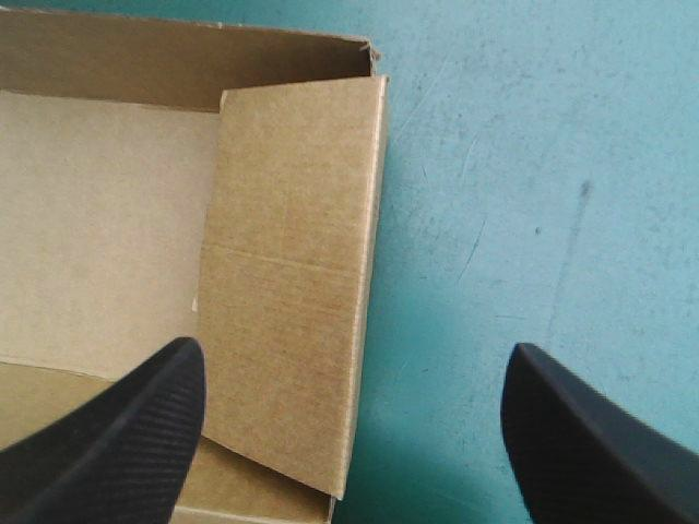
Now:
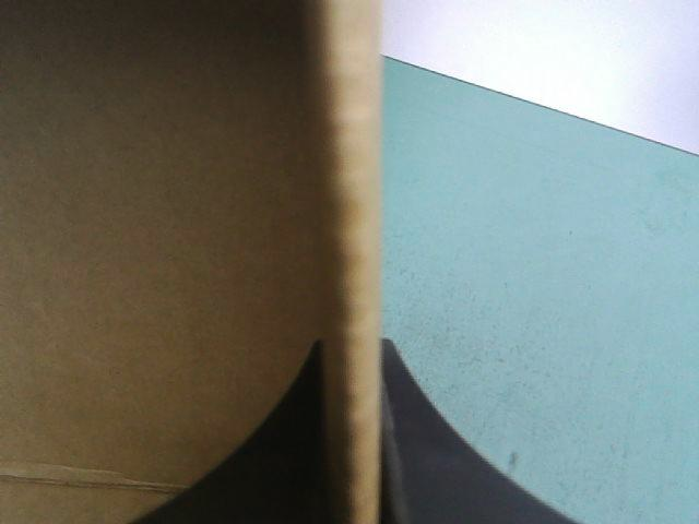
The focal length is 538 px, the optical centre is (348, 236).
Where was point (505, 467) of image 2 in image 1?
[575, 203]
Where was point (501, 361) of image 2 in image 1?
[563, 70]
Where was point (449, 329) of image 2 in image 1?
[484, 40]
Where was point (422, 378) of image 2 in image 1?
[453, 114]
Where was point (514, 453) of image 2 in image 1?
[587, 184]
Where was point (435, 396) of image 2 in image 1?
[473, 134]
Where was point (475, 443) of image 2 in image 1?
[533, 182]
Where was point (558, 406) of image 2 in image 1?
[647, 113]
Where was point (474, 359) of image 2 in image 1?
[523, 75]
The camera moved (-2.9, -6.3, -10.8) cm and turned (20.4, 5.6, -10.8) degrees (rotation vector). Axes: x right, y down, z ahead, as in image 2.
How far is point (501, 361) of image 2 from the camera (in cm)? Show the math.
In image 1: (563, 70)
Lens distortion: small
Without the rotation = (563, 70) rotated by (-20.4, -5.6, 10.8) degrees = (506, 303)
Shift in y = 303 − 361 = -58 px
Pixels from centre = 303 − 236 = 67 px
Depth = (focal length × move down − pixels from centre × move ahead) / shift = (538 × (-6.3) − 67 × (-10.8)) / (-58) = (-3389.4 − (-723.6)) / (-58) = -2665.8 / (-58) = 46.0 cm
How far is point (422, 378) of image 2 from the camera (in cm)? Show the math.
In image 1: (453, 114)
Lens distortion: small
Without the rotation = (453, 114) rotated by (-20.4, -5.6, 10.8) degrees = (401, 324)
Shift in y = 324 − 378 = -54 px
Pixels from centre = 324 − 236 = 88 px
Depth = (focal length × move down − pixels from centre × move ahead) / shift = (538 × (-6.3) − 88 × (-10.8)) / (-54) = (-3389.4 − (-950.4)) / (-54) = -2439 / (-54) = 45.2 cm
